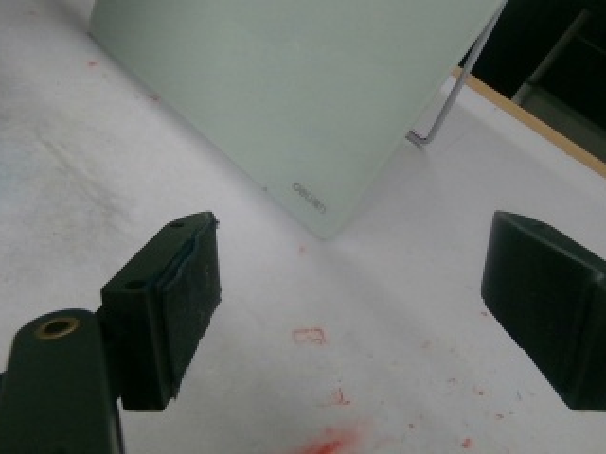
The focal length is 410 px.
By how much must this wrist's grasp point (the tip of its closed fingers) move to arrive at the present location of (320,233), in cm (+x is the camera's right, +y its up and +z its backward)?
(-0.4, 0.3, -10.3)

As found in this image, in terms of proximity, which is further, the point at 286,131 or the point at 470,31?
the point at 286,131

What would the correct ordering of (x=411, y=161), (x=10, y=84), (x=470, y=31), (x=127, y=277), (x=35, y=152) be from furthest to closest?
(x=411, y=161), (x=10, y=84), (x=35, y=152), (x=470, y=31), (x=127, y=277)

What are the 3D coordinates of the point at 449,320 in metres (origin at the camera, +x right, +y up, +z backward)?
(0.074, -0.047, -0.205)

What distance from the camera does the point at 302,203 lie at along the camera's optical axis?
0.22 meters

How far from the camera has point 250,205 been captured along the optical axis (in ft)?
0.71

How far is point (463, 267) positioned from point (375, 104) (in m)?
0.11

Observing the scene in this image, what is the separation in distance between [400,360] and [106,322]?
5.57 inches

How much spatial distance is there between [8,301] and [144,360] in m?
0.11

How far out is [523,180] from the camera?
0.33 meters

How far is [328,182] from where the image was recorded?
0.21 m

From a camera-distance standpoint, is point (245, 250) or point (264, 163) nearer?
point (245, 250)

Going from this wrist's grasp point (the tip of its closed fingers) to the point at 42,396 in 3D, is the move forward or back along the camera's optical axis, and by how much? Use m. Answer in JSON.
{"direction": "back", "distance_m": 0.058}

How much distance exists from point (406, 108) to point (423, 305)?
9.7 cm

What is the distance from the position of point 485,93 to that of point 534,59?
1.30 metres

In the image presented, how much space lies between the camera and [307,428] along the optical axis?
15.0 cm

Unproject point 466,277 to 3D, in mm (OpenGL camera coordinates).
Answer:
(93, -29, -230)

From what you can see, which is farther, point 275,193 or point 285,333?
point 275,193

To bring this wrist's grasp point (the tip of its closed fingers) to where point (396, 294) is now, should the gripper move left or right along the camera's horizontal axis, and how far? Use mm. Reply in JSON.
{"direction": "right", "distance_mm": 34}

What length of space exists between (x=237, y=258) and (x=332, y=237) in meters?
0.05

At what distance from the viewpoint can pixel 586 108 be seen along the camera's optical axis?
1.46 m

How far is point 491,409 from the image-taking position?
17.8cm

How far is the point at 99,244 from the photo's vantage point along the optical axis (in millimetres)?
174

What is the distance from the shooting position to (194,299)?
85 millimetres

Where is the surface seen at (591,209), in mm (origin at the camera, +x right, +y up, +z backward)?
(240, 15, -330)

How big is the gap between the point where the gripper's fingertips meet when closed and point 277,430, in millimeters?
78

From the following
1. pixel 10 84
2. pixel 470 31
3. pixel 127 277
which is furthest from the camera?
pixel 10 84
